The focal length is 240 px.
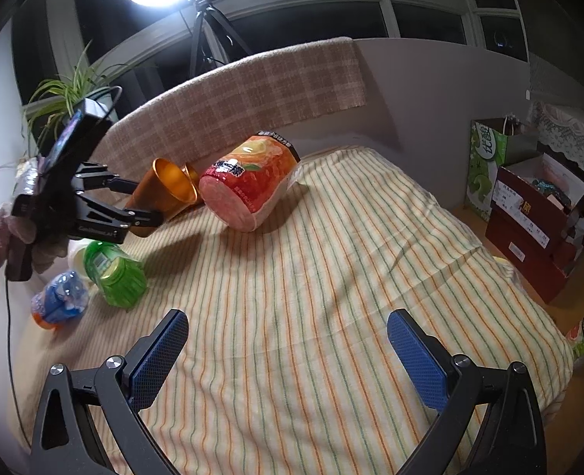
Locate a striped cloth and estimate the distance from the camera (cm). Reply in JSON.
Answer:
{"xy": [331, 275], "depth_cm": 18.3}

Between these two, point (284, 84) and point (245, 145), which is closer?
point (245, 145)

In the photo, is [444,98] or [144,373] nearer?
[144,373]

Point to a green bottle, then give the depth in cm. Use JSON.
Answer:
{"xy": [114, 271], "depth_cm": 20.0}

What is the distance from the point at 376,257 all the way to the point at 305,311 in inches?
2.81

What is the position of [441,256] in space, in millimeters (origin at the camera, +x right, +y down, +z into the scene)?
(119, 15, 163)

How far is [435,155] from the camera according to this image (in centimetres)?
43.9

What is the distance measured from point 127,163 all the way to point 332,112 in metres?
0.353

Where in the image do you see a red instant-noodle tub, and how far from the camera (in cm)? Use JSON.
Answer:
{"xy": [246, 182], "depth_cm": 21.4}

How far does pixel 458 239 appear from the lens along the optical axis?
0.169m

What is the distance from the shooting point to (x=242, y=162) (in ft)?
0.719

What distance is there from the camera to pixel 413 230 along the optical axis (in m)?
0.193

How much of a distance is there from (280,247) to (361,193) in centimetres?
11.0

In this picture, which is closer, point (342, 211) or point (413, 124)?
point (342, 211)

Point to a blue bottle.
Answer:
[60,294]

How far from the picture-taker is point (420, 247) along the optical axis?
0.176 meters

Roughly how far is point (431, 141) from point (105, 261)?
598mm

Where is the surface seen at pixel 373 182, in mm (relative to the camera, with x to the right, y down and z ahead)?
(97, -65, 266)

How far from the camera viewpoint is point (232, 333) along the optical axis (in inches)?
6.56

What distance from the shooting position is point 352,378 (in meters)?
0.119

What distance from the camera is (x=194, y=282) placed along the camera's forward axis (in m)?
0.224
